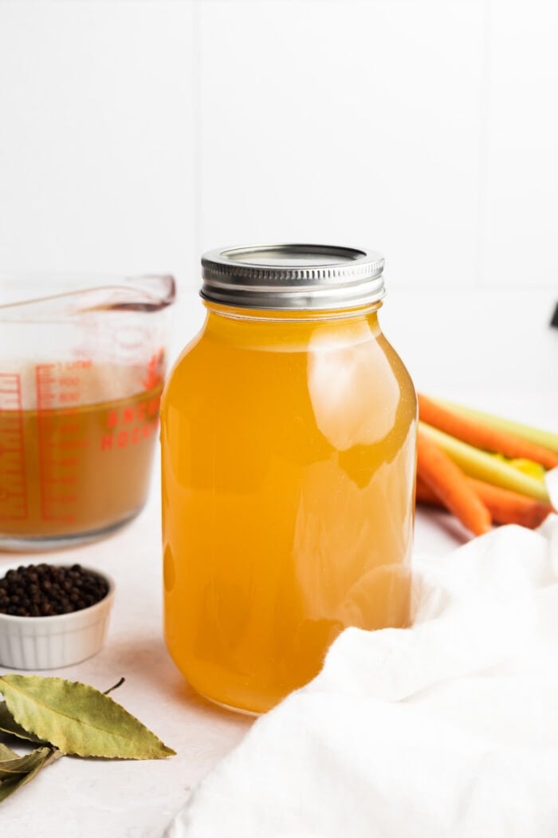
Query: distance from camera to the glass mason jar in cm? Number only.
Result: 58.9
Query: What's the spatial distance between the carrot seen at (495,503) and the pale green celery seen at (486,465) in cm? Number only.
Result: 3.6
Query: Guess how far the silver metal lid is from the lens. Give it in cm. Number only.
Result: 57.9
